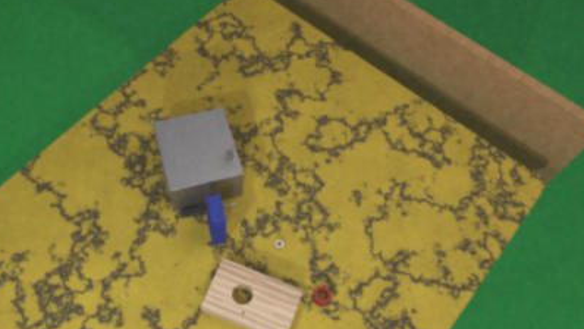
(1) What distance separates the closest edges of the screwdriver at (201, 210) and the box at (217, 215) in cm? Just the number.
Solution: 1.0
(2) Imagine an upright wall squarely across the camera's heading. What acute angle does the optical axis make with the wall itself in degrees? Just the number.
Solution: 29
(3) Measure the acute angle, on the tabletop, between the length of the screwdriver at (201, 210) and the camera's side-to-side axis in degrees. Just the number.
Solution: 15
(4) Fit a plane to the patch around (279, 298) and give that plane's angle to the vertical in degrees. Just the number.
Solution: 90
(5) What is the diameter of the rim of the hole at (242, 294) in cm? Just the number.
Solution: 3.1
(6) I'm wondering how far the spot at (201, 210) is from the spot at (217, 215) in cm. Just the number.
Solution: 9.1
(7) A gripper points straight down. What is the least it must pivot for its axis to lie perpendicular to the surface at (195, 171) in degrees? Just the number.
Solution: 0
